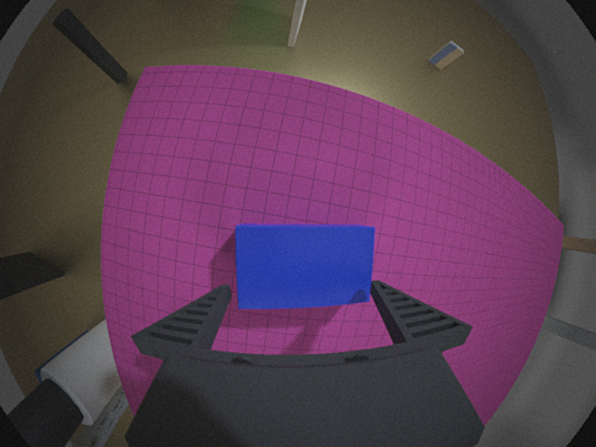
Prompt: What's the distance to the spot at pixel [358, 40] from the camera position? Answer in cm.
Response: Around 106.9 centimetres.

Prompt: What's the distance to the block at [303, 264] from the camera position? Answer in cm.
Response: Around 10.5 centimetres.

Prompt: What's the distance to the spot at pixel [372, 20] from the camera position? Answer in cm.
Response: Around 107.6 centimetres.

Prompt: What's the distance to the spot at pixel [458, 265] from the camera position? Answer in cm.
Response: Around 14.8 centimetres.

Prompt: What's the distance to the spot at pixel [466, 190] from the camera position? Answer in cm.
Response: Around 14.6 centimetres.

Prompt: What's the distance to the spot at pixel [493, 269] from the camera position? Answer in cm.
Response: Around 15.9 centimetres.

